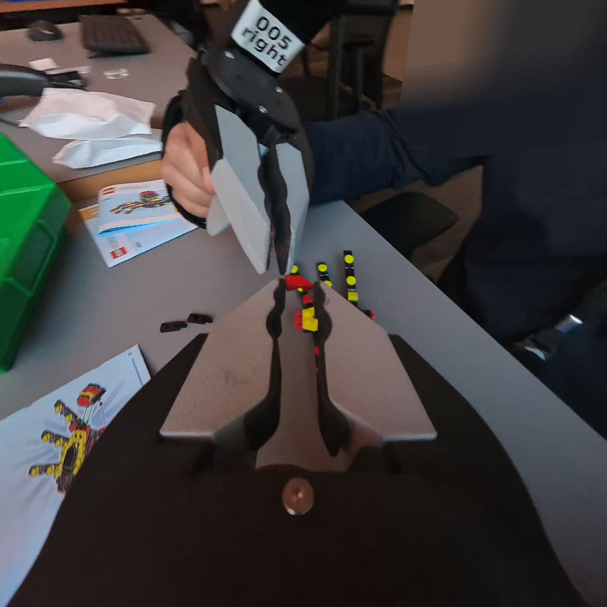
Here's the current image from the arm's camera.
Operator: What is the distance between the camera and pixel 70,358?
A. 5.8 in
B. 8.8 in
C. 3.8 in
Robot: B
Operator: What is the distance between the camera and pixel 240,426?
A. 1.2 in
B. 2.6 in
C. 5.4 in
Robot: B
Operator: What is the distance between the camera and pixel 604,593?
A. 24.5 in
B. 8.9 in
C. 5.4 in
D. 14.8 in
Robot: C
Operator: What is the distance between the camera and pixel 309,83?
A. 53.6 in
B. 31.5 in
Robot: A
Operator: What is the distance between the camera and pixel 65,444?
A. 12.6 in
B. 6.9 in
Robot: B
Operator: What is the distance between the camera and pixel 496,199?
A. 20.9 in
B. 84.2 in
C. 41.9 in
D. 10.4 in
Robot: D
